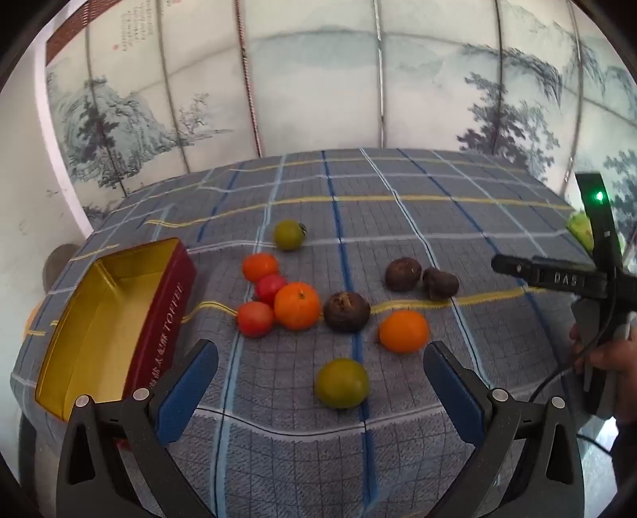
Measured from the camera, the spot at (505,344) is 17.2 cm away.
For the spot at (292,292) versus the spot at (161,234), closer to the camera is the spot at (292,292).
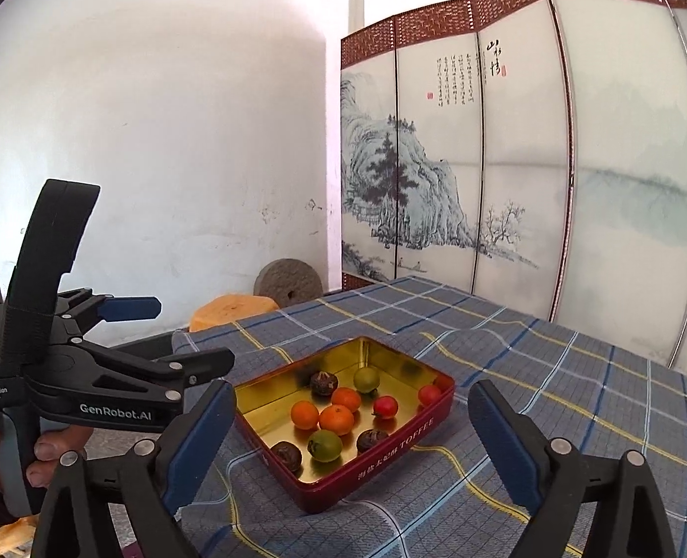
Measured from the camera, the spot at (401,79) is 136.0 cm away.
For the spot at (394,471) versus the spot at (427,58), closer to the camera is the spot at (394,471).
